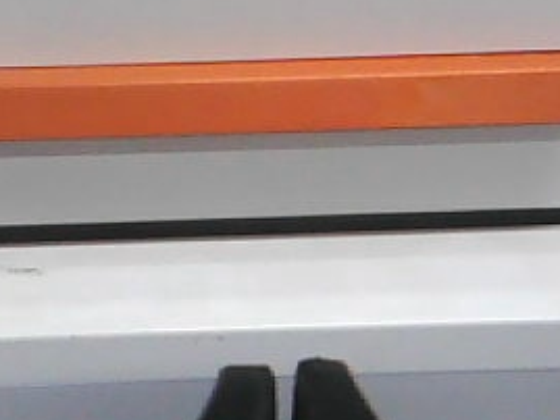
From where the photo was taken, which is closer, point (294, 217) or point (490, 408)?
point (490, 408)

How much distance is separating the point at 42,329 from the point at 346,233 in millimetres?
135

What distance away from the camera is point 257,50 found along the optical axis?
0.39 metres

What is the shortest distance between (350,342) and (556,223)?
0.12m

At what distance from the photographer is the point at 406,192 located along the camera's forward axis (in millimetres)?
419

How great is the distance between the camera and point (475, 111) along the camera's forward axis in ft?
1.26

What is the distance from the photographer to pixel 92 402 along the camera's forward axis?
0.39 m

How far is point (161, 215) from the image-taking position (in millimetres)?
416

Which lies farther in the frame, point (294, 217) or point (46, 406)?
point (294, 217)

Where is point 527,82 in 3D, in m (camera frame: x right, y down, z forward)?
(0.093, -0.048, 0.383)

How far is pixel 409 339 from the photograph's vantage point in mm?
375

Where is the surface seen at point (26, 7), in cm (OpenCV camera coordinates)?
(-9.4, -7.6, 38.2)

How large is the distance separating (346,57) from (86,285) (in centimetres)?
13.3

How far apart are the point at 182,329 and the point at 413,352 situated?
8.5 centimetres

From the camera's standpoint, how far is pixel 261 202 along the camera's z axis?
0.42 m

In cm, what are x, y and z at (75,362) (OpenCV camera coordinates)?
(-7.3, 5.5, 37.1)

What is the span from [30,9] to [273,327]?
0.15 m

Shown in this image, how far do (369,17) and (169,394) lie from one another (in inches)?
6.36

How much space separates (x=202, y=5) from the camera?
1.260 feet

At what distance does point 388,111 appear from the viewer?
0.38m
